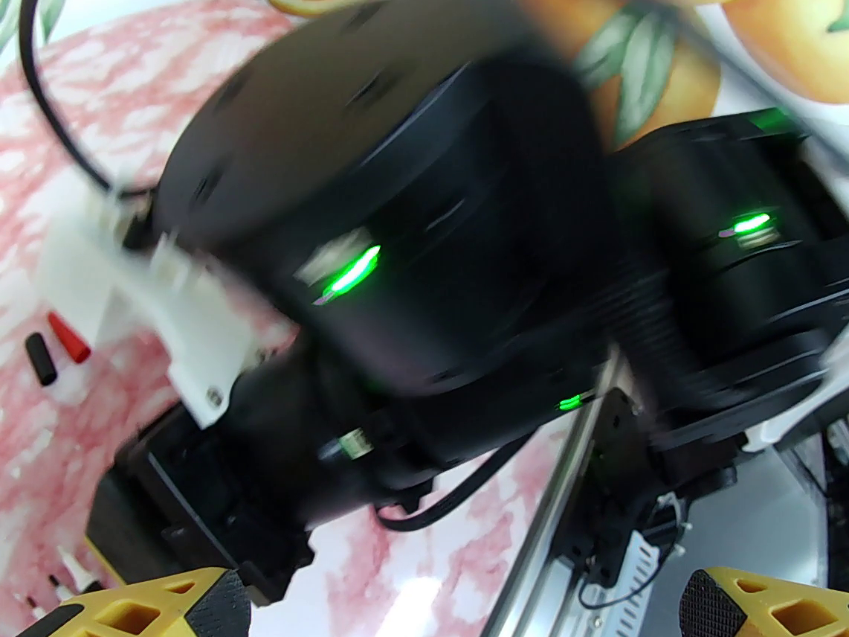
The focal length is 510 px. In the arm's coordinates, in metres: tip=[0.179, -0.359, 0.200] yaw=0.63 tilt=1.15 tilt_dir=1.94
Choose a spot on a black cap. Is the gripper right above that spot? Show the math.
Black cap: pixel (42, 353)
Going straight down, the gripper lands at: (264, 623)
Error right in the picture ≈ -0.165 m
Error up in the picture ≈ 0.114 m
Picture right, in the arm's axes = (cos(yaw), sin(yaw)) = (cos(0.63), sin(0.63)) = (0.808, 0.589)
Picture up, in the arm's axes = (-sin(yaw), cos(yaw)) = (-0.589, 0.808)
Move = error right × picture right + error up × picture up = -0.165 × (0.808, 0.589) + 0.114 × (-0.589, 0.808) = (-0.200, -0.005) m
Goal = tip + move = (0.179, -0.359) + (-0.200, -0.005) = (-0.021, -0.364) m
Distance to move = √((-0.200)² + (-0.005)²) = 0.200 m
Lined up (within 0.02 m)? 0.200 ≥ 0.02, so no
